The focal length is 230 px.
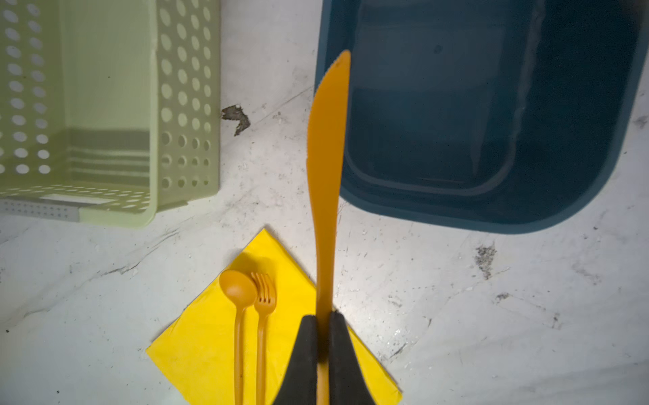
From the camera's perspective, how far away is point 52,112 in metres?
0.244

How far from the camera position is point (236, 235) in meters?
0.232

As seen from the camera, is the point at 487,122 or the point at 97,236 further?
the point at 97,236

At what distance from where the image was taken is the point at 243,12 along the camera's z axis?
0.210 m

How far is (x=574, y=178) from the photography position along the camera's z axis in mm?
130

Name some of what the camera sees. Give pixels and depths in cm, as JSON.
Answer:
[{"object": "knife", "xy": [326, 158], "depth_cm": 8.2}]

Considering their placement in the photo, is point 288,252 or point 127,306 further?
point 127,306

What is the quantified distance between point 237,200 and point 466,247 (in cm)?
21.3

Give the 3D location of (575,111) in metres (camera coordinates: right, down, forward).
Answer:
(0.154, -0.048, 0.138)

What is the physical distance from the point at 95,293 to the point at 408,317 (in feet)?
1.171

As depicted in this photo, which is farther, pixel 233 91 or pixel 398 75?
pixel 233 91

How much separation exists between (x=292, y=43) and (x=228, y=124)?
0.302 feet

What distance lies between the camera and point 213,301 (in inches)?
9.49

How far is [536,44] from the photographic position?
0.549 feet

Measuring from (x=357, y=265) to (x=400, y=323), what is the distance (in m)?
0.063

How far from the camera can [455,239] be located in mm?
195

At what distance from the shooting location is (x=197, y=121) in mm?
188

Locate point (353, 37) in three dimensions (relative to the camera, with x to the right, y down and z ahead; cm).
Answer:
(2.7, -12.1, 18.6)
